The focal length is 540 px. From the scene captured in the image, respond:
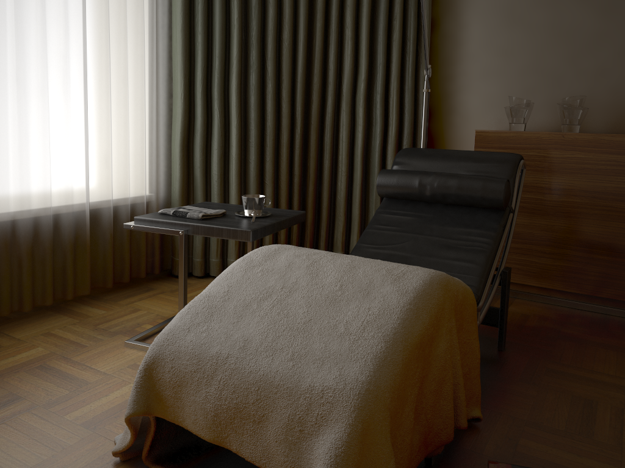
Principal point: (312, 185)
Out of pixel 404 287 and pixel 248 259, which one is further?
pixel 248 259

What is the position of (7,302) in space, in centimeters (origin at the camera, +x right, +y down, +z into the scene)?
(-130, 50, 231)

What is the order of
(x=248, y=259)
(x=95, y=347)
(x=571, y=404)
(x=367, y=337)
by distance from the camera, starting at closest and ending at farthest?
(x=367, y=337)
(x=248, y=259)
(x=571, y=404)
(x=95, y=347)

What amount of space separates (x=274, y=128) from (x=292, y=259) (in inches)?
63.5

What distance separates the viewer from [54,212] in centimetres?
248

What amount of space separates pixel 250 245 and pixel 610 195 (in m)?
1.76

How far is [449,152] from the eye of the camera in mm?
2504

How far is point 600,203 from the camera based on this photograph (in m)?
2.66

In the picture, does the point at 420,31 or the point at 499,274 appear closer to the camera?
the point at 499,274

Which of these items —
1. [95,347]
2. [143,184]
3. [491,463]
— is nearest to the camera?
[491,463]

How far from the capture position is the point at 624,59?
9.63 ft

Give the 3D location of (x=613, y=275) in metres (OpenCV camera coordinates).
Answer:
(1.48, 0.44, 2.65)

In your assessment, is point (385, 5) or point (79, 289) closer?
point (79, 289)

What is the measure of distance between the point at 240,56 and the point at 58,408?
1.95 m

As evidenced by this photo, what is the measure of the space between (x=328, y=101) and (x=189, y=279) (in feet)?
4.30

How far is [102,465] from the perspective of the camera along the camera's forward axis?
1396 mm

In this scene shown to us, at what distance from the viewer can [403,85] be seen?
10.8 feet

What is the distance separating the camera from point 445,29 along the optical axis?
3416mm

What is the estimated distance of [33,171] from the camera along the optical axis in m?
2.37

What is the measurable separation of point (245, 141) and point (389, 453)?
7.27 ft

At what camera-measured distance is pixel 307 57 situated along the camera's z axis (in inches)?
125

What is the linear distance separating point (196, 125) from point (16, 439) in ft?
5.97

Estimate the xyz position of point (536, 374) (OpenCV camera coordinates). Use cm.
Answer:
(83, 70, 200)
